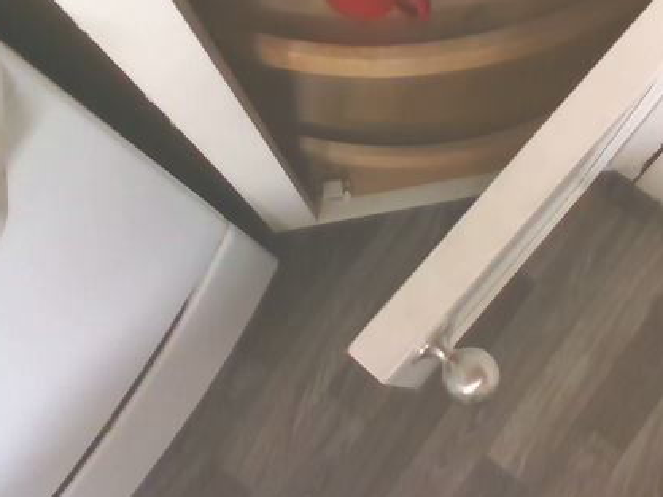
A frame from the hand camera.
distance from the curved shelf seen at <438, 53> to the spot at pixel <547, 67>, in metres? Approximately 0.305 m.
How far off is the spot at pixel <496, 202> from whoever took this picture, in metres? Approximately 0.362 m.
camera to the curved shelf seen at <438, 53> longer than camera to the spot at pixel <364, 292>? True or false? False.
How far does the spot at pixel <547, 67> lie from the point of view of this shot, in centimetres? Approximately 99.8 cm.
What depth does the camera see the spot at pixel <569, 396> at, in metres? Approximately 1.122 m.
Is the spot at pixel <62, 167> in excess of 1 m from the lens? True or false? False.
